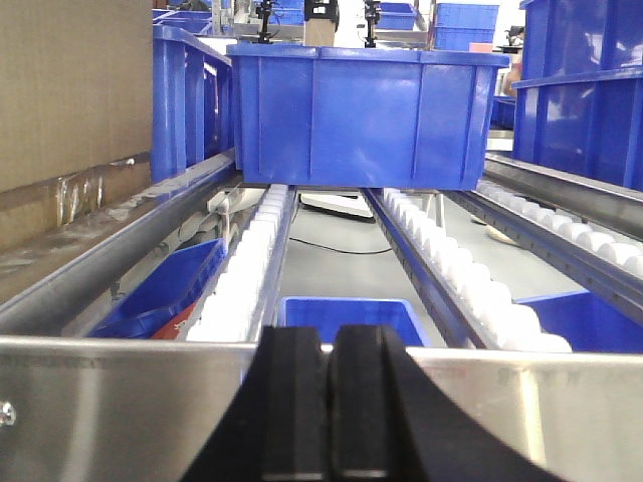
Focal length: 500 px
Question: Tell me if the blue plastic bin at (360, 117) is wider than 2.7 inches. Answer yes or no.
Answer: yes

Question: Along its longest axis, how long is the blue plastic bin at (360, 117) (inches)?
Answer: 12.9 inches

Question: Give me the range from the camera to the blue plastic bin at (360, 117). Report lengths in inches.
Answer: 25.3 inches

